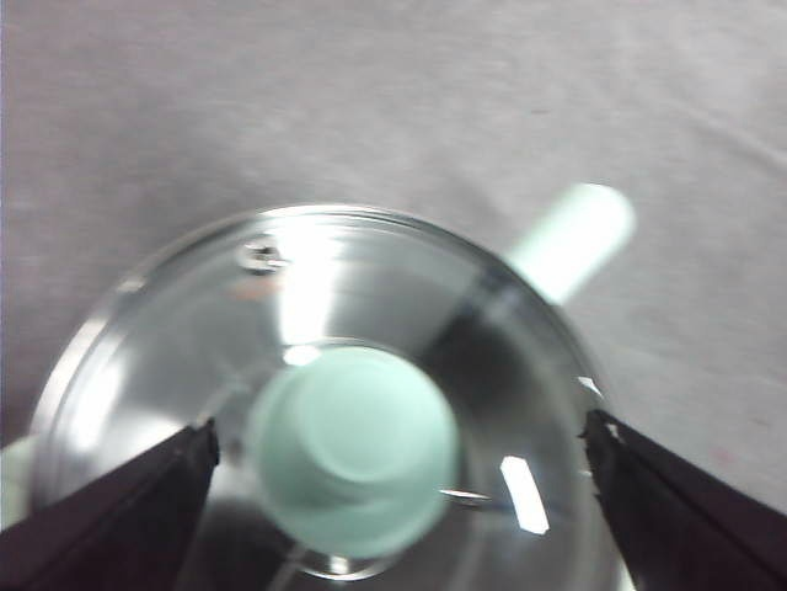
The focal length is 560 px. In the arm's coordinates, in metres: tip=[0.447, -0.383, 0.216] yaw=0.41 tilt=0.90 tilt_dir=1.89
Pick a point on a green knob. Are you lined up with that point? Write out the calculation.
Green knob: at (353, 447)
Going straight down, the gripper lands at: (407, 430)
Offset right in the image: about -0.012 m
Offset up in the image: about -0.006 m
Image right, in the arm's axes = (cos(yaw), sin(yaw)) = (cos(0.41), sin(0.41)) = (0.917, 0.399)
Image up, in the arm's axes = (-sin(yaw), cos(yaw)) = (-0.399, 0.917)
Move = offset right * image right + offset up * image up = -0.012 * (0.917, 0.399) + (-0.006) * (-0.399, 0.917) = (-0.009, -0.010) m
New position = tip + move = (0.447, -0.383) + (-0.009, -0.010) = (0.438, -0.393) m
Length of the move = sqrt((-0.009)^2 + (-0.010)^2) = 0.013 m
Lined up (within 0.02 m)? 0.013 < 0.02, so yes
